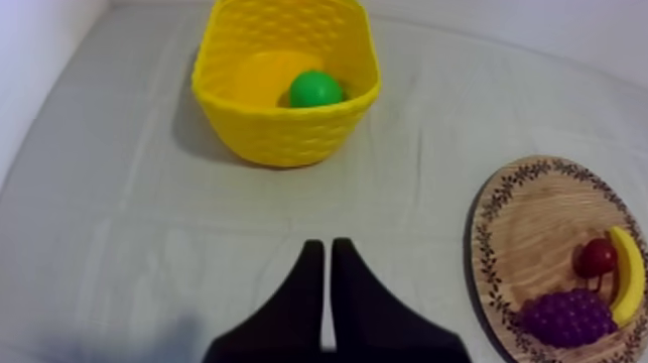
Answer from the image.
Give the depth of the green pear near <316, 89> relative to the camera.
A) 441 millimetres B) 206 millimetres
-> A) 441 millimetres
For the log: distance between the yellow basket near <285, 131> and the spot at pixel <188, 97>?
A) 291 millimetres B) 204 millimetres
-> B) 204 millimetres
What's the camera's distance to the yellow basket near <285, 131>?
A) 684 millimetres B) 379 millimetres
-> B) 379 millimetres
How far is the spot at pixel <521, 236> located from the green pear near <316, 89>?
A) 215 millimetres B) 306 millimetres
-> B) 306 millimetres
What depth does the camera see the spot at pixel <521, 236> at?
A) 435 millimetres B) 938 millimetres
-> A) 435 millimetres
In terms of depth, which comes first from the camera: the spot at pixel <252, 166> or the spot at pixel <188, 270>?
A) the spot at pixel <188, 270> B) the spot at pixel <252, 166>
-> A) the spot at pixel <188, 270>
Which is nearer in depth, the spot at pixel <81, 251> or the spot at pixel <489, 195>?
A) the spot at pixel <81, 251> B) the spot at pixel <489, 195>
-> A) the spot at pixel <81, 251>
How far away does the spot at pixel <621, 331> sit from the point where this was shot?
A) 103 millimetres B) 55 millimetres C) 192 millimetres D) 358 millimetres
-> D) 358 millimetres
